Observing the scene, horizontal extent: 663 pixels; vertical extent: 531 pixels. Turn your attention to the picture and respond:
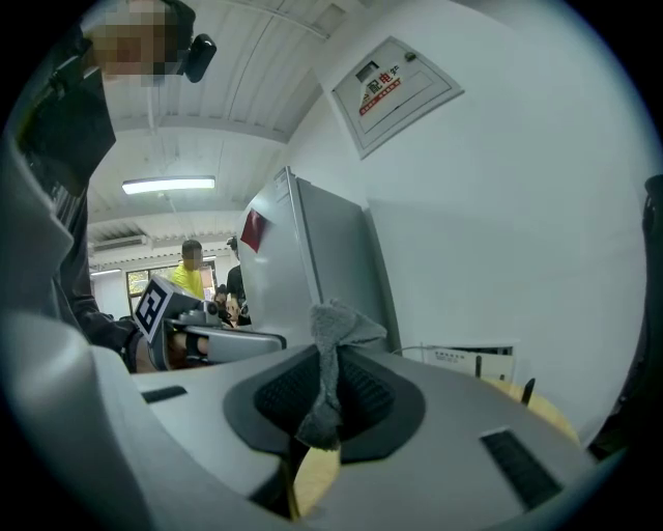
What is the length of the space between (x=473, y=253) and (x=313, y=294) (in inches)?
19.12

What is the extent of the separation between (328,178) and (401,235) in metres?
0.784

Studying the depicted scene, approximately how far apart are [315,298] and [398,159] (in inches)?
22.04

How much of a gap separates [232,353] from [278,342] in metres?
0.048

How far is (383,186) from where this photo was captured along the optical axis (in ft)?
1.797

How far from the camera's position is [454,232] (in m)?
0.395

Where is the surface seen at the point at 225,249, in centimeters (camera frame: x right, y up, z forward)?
(-365.2, 51.8, 478.5)

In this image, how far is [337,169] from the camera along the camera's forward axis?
0.978 metres

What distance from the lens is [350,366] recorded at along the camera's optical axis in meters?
0.084

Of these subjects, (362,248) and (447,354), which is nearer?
(447,354)

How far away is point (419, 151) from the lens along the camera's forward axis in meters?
0.420

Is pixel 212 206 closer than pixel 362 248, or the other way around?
pixel 362 248

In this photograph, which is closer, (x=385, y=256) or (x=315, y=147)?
(x=385, y=256)

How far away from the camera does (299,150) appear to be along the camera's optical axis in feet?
4.248

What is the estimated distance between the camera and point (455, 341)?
41.5cm

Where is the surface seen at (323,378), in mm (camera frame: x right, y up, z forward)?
(-5, -78, 94)

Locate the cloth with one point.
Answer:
(335, 330)

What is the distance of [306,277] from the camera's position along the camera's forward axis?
0.445 meters
